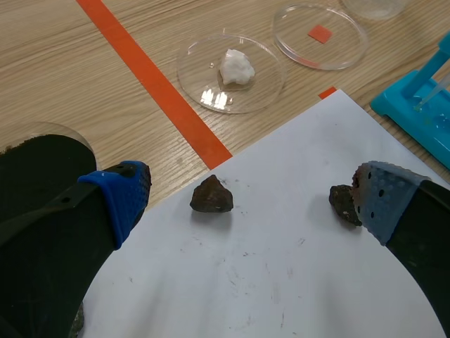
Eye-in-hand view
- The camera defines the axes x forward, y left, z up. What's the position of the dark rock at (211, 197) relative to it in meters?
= (0.164, 0.009, -0.014)
